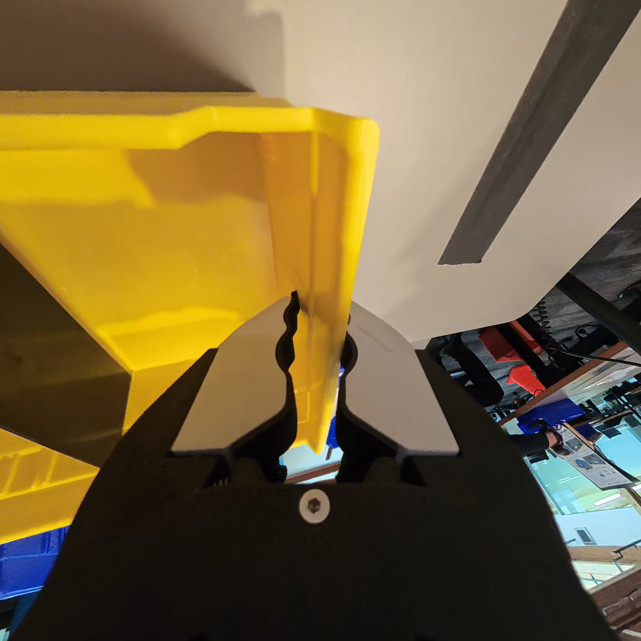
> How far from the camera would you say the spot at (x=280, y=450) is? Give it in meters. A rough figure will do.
The spot at (x=280, y=450) sits about 0.08 m away.
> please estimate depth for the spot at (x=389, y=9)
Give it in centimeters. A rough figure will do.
The depth is 11 cm.
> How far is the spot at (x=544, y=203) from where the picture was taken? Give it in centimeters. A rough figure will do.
22 cm from the camera.
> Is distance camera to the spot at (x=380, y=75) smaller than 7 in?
Yes.
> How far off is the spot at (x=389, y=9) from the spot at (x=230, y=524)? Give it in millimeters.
My estimate is 184 mm.
